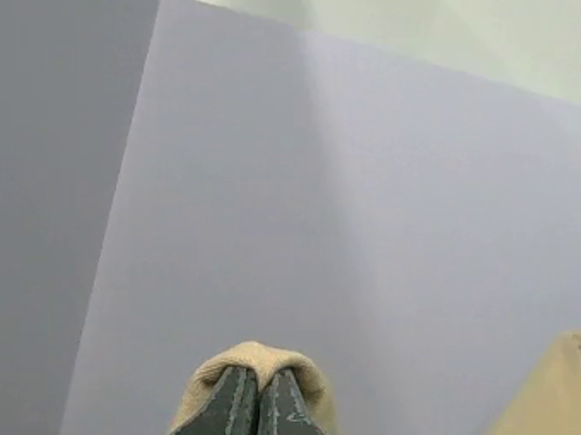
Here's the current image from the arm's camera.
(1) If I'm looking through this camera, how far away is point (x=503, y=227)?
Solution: About 35.7 inches
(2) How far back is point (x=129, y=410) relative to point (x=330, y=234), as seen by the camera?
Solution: About 6.1 inches
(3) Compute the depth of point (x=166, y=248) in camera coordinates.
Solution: About 43.6 inches
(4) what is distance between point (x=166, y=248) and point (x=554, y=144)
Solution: About 24.0 inches
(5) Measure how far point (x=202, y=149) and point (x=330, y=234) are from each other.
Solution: About 10.0 inches
